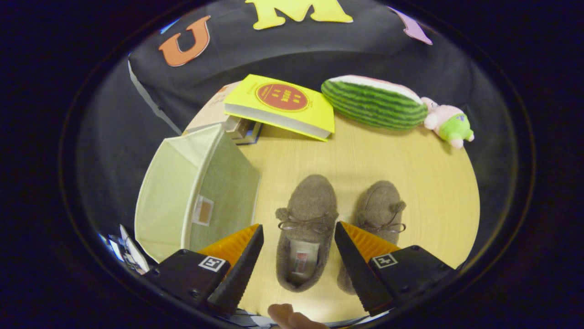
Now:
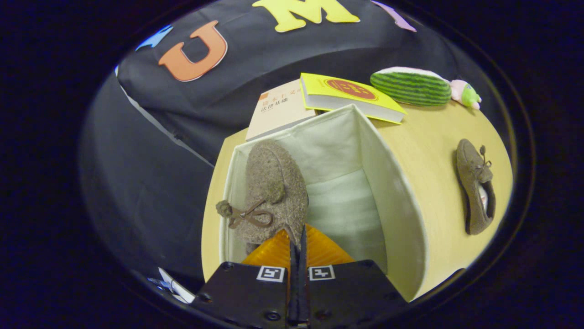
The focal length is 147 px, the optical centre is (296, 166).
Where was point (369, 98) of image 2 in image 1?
[292, 109]
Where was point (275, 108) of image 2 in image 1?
[215, 106]
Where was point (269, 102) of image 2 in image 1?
[219, 97]
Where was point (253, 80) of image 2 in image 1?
[222, 72]
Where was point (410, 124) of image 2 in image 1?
[337, 143]
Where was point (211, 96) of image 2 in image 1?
[190, 81]
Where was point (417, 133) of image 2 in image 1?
[337, 153]
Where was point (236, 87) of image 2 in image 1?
[209, 76]
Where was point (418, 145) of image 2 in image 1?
[326, 167]
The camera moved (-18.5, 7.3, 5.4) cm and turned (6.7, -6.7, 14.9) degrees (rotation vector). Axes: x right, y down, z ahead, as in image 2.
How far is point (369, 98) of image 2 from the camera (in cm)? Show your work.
Same point in image 1: (292, 109)
Lens distortion: too large to triangulate
Estimated depth ≈ 27.8 cm
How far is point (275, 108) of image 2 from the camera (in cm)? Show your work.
Same point in image 1: (215, 106)
Lens distortion: too large to triangulate
Estimated depth ≈ 33.3 cm
